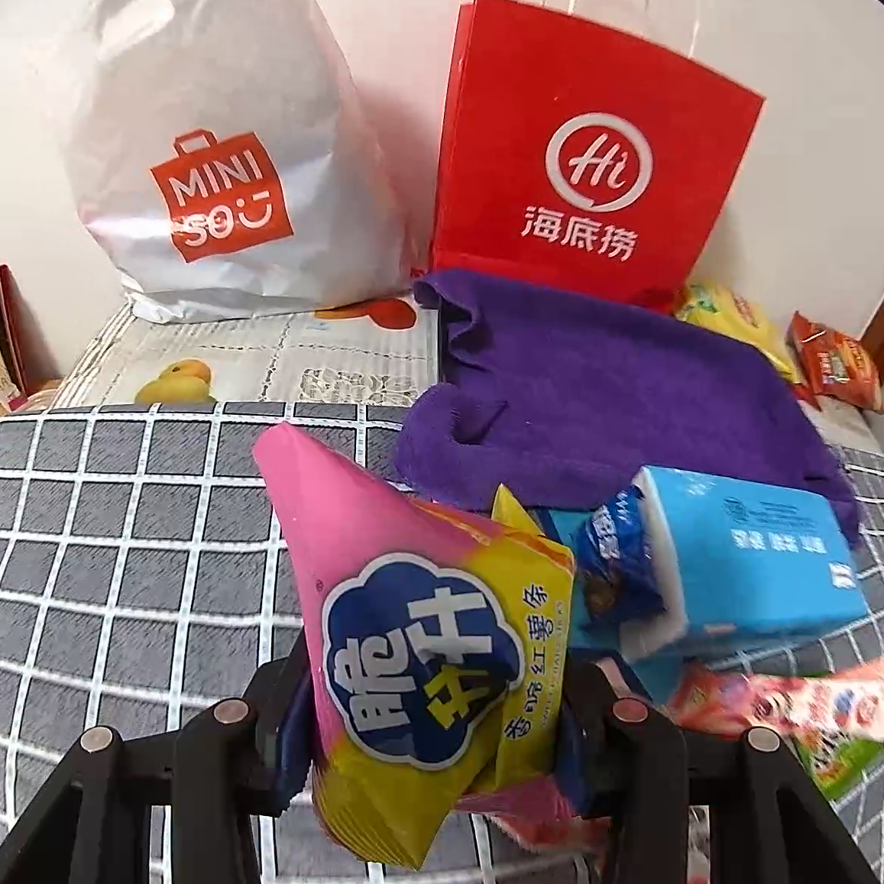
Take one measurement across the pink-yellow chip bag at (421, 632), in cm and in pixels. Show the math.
Physical span: about 4.8 cm
Opposite edges: (308, 653), (569, 607)
Span in the image = sqrt((569 - 308)^2 + (653 - 607)^2) = 265 px
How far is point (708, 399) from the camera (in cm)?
34.7
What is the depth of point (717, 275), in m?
0.44
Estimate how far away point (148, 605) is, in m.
0.19
